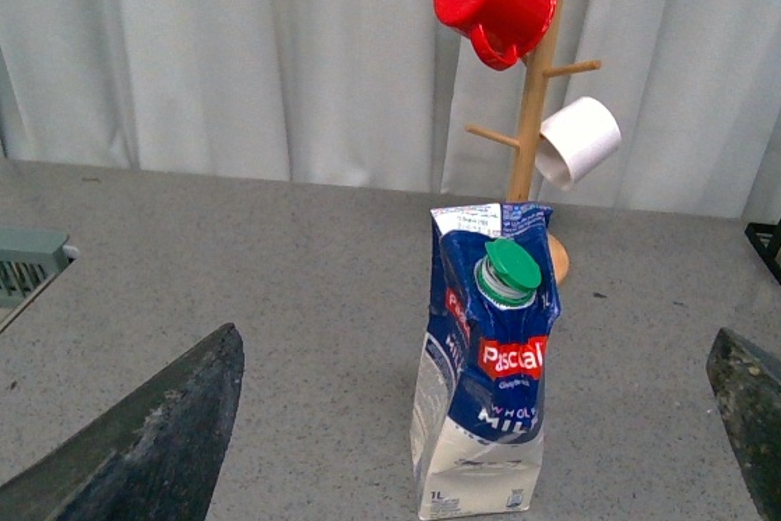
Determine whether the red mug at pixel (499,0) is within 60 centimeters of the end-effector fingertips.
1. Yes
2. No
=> 1
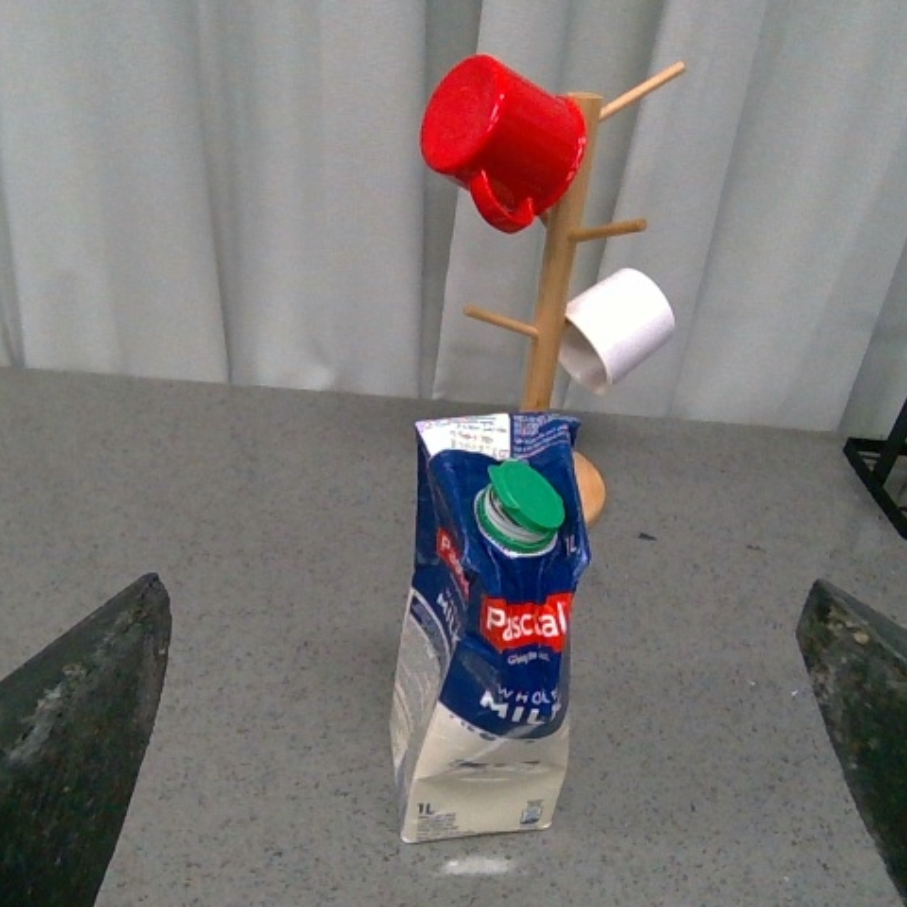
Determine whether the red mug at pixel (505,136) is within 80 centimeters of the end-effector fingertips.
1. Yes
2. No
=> 1
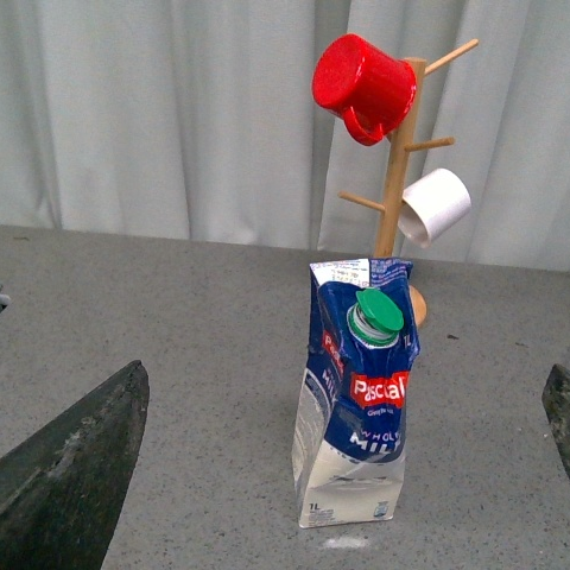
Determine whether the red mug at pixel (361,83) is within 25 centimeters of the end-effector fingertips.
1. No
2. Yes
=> 1
